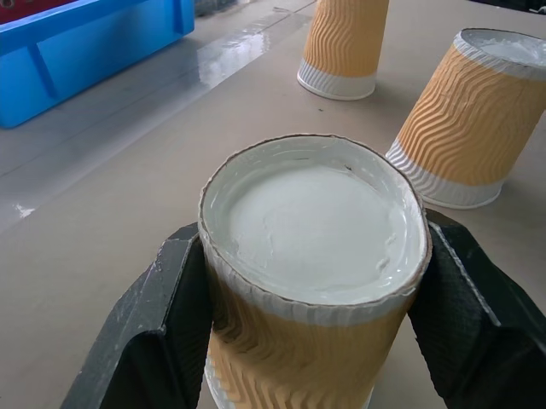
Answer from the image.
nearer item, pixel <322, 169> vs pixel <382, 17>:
Pixel <322, 169>.
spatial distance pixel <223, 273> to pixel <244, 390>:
0.04 m.
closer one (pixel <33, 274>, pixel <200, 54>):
Pixel <33, 274>.
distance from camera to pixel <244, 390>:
0.09 m.
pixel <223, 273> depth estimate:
0.07 m.
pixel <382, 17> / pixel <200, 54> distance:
0.18 m.
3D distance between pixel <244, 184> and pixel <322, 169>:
0.02 m.
